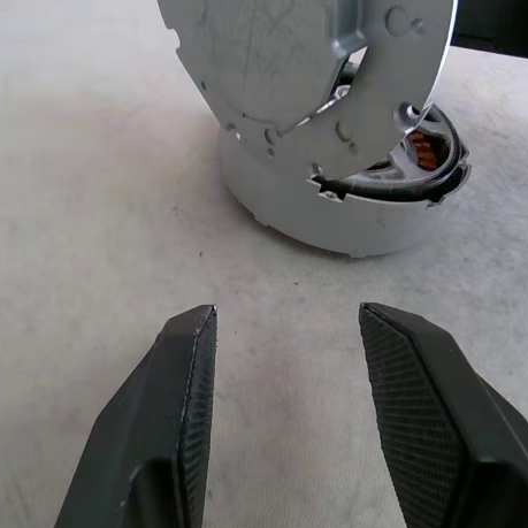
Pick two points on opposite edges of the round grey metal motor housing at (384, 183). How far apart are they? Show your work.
Actual size ~ 7.2 cm
Edge pixels: (237, 199), (468, 174)
Apparent size = sqrt((468 - 237)**2 + (199 - 174)**2) = 232 px
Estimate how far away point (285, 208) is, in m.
0.136
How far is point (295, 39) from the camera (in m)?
0.088
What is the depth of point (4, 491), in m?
0.094
